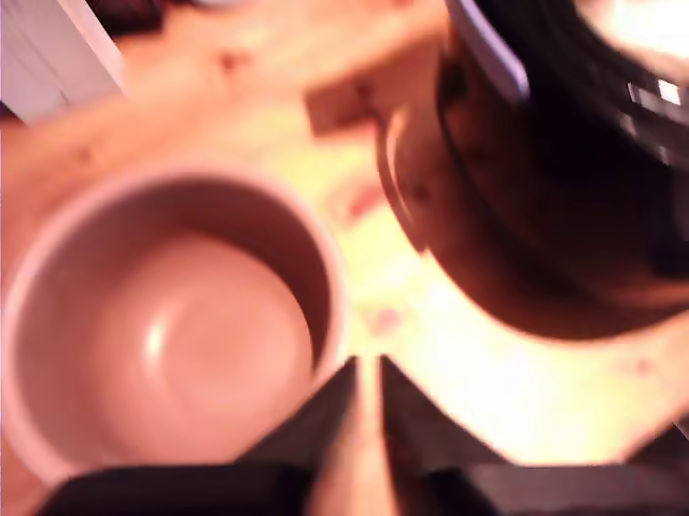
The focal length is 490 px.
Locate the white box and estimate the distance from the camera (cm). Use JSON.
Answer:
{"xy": [48, 53], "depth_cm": 37.5}

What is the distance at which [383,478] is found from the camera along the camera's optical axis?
0.30m

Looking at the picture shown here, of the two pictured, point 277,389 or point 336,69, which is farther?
point 336,69

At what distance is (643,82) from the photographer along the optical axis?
0.20 m

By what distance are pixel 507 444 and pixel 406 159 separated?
8.73 inches

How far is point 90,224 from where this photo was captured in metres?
0.28

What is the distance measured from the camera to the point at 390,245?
365mm

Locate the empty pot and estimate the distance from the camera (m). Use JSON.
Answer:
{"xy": [172, 334], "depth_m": 0.339}

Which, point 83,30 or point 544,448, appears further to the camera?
point 83,30

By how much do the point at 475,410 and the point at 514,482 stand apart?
0.28m

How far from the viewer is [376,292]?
0.35 metres

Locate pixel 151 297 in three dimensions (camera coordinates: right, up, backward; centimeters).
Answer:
(-13.6, -2.8, -33.7)

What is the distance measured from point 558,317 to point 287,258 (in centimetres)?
19.0

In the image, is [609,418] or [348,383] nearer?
[348,383]

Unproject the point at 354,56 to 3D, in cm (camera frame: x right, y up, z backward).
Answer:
(0.6, 18.0, -44.0)

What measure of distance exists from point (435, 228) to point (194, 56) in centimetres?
27.7

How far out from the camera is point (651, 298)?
0.29m

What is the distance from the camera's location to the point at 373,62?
0.44 meters

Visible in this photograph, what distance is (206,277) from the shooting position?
0.35 metres

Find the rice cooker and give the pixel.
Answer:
(559, 192)
